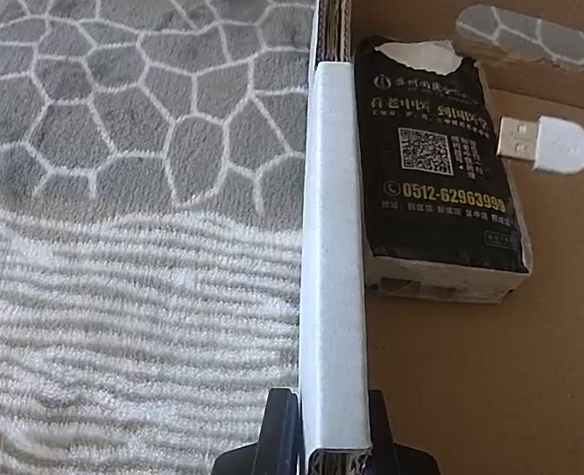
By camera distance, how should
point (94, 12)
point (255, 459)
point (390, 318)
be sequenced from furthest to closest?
point (94, 12)
point (390, 318)
point (255, 459)

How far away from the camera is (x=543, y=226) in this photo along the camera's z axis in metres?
0.185

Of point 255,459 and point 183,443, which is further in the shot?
point 183,443

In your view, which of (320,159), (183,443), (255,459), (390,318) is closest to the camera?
(255,459)

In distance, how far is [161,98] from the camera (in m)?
0.202

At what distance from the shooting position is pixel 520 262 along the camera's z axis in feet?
0.501

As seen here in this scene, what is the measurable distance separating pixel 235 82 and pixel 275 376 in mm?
119

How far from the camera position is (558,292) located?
17.1 centimetres

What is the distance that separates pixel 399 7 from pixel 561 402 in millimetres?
155

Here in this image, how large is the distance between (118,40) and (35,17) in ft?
0.171

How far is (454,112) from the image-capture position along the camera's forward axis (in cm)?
17.8

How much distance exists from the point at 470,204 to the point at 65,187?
5.28 inches

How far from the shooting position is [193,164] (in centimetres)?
18.7

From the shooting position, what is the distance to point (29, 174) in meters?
0.179

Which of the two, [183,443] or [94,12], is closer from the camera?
[183,443]

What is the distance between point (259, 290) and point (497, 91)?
143 millimetres

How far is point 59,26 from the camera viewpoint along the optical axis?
222 mm

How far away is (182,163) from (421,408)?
4.47 inches

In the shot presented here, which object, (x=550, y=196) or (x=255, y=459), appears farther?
(x=550, y=196)

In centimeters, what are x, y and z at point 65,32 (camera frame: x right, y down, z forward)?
(-10.4, -9.4, 22.0)

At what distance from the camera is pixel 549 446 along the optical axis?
0.465 feet

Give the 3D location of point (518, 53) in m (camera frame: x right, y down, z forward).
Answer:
(0.096, -0.081, 0.211)

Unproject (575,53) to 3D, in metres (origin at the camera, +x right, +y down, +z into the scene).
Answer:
(0.123, -0.083, 0.206)
